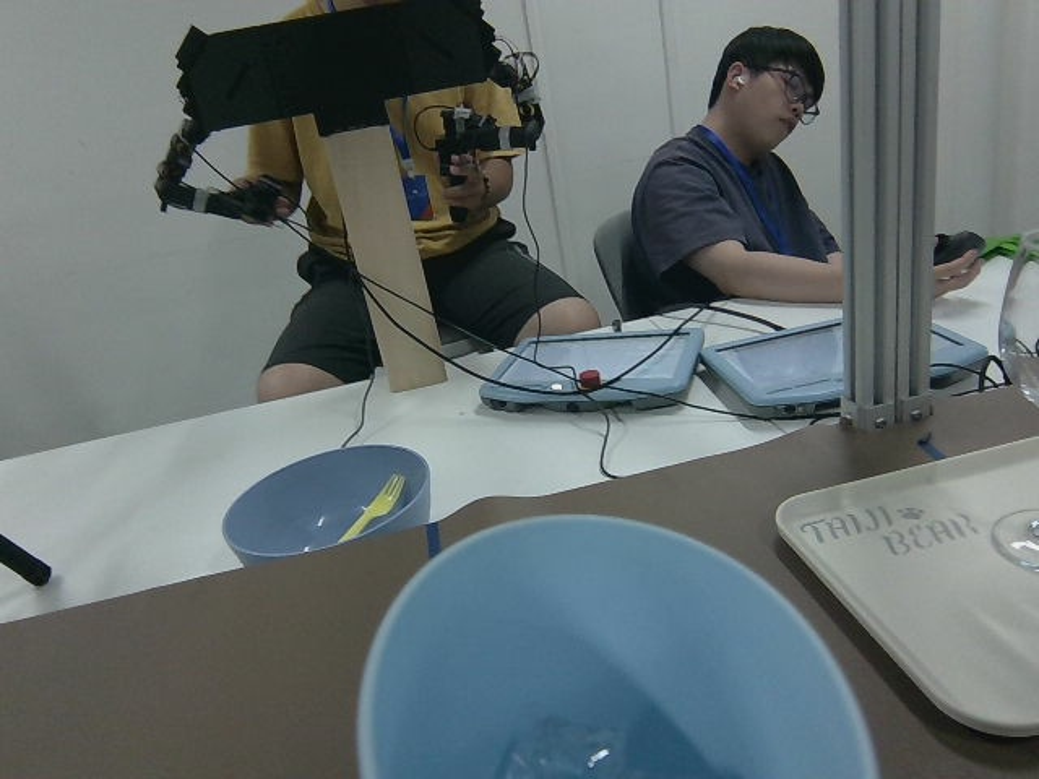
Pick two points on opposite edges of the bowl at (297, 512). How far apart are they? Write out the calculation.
Physical span ≈ 19.4 cm
Opposite edges: (223, 524), (429, 474)
Apparent span = √((429 - 223)² + (524 - 474)²) = 212 px
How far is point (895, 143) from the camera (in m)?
0.541
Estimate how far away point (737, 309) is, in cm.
124.4
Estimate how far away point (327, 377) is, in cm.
130.6
